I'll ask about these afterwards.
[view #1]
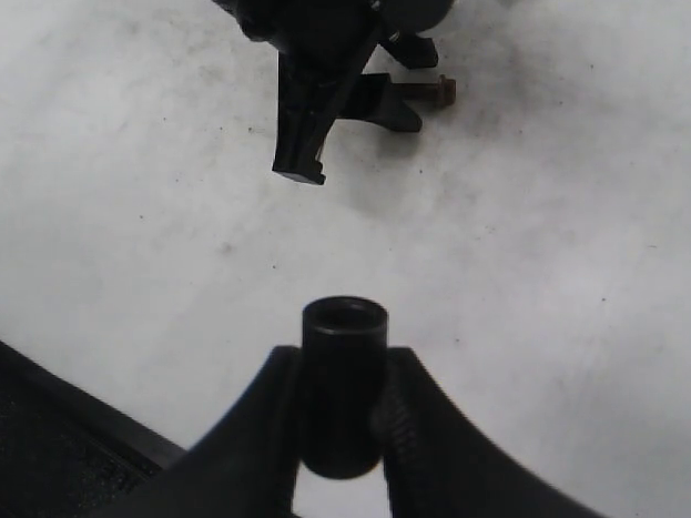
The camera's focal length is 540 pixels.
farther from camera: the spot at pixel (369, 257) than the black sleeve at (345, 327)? Yes
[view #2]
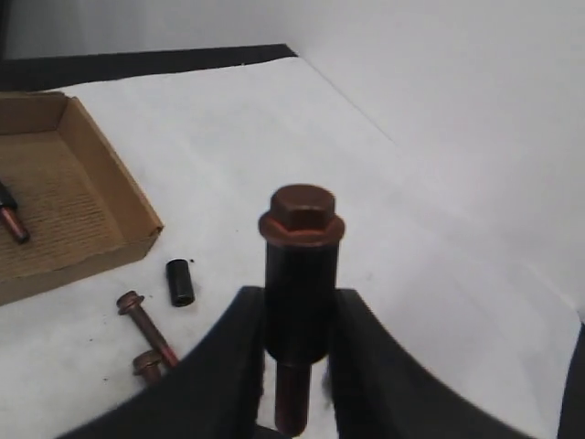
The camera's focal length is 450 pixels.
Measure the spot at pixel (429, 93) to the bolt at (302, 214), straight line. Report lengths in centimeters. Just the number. 62.8
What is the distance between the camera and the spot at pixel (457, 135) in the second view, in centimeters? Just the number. 67.4
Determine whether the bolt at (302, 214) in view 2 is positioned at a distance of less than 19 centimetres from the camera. Yes
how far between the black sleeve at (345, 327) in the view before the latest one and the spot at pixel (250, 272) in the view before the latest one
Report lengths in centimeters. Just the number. 24.6
